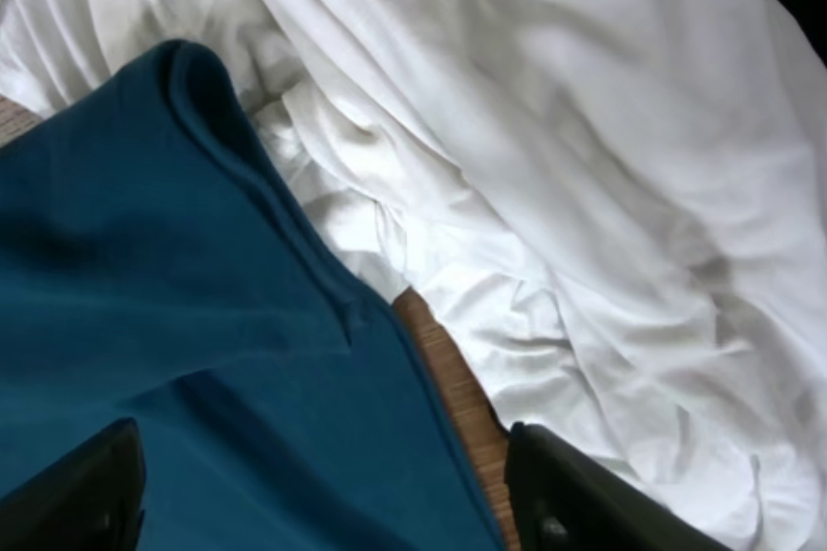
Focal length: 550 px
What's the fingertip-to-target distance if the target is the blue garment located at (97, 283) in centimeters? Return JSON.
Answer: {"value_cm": 15.6}
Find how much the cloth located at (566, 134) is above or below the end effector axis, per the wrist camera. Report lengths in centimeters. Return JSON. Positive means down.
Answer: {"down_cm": -3.5}
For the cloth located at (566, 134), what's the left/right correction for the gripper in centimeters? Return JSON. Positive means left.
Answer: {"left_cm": -6.8}
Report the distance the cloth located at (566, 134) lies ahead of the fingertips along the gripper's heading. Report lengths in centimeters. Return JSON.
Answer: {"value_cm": 8.8}
